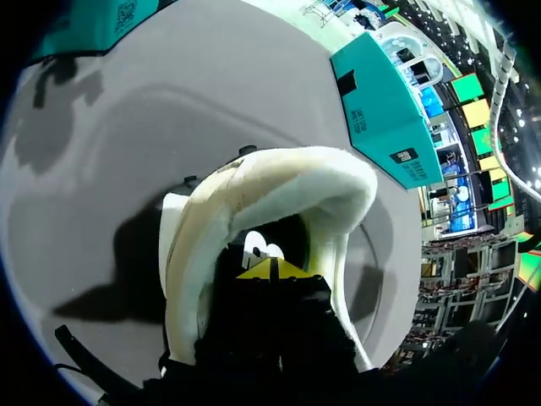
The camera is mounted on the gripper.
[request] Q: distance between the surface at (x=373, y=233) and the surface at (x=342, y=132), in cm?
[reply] 18.5 cm
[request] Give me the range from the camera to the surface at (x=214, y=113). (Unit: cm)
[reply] 15.6 cm
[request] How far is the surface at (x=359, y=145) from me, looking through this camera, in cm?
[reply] 27.9 cm
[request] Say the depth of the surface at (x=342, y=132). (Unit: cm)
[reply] 28.2 cm
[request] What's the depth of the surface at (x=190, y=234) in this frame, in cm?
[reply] 6.3 cm
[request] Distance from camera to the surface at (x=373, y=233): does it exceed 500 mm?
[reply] nope
